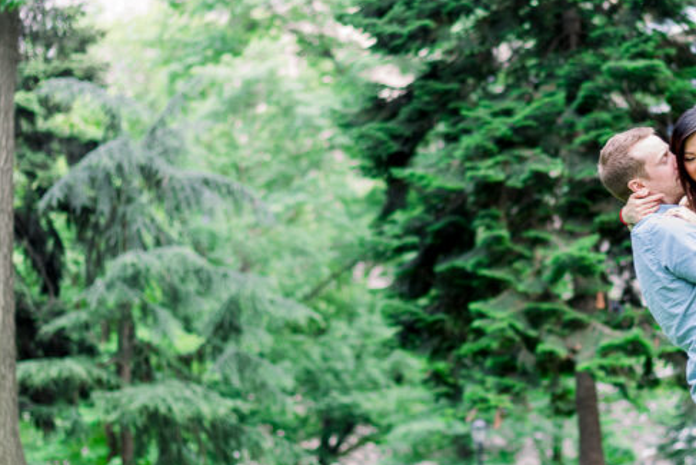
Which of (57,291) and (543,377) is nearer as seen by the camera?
(543,377)

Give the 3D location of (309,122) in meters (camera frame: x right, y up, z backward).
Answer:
(-0.82, 2.36, -27.54)

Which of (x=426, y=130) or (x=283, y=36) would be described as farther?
(x=283, y=36)

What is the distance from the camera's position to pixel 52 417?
890 inches

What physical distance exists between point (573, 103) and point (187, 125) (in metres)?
9.42

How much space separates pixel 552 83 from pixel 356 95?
403 cm

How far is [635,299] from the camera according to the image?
18.0 meters

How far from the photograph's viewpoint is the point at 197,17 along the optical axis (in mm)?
31766

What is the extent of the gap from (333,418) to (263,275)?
169 inches

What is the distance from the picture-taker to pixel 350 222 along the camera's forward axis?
89.9 ft

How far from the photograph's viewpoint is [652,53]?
16709 millimetres

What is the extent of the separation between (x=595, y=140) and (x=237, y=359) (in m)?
10.4

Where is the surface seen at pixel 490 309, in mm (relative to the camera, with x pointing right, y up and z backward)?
(1907, -1029, -16919)

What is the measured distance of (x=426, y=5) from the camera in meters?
18.0

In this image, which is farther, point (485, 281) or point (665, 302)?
point (485, 281)

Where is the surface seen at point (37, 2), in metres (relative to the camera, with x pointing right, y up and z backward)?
(-5.65, 4.22, -23.91)

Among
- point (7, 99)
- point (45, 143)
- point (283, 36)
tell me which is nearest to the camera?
point (7, 99)

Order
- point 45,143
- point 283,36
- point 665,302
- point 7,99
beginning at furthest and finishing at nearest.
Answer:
1. point 283,36
2. point 45,143
3. point 7,99
4. point 665,302

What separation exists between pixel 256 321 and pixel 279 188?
15.4ft

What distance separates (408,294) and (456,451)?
13.0 metres

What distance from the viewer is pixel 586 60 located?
55.0 ft

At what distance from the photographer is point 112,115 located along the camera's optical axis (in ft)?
77.8

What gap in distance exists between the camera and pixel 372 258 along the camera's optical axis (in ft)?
63.9
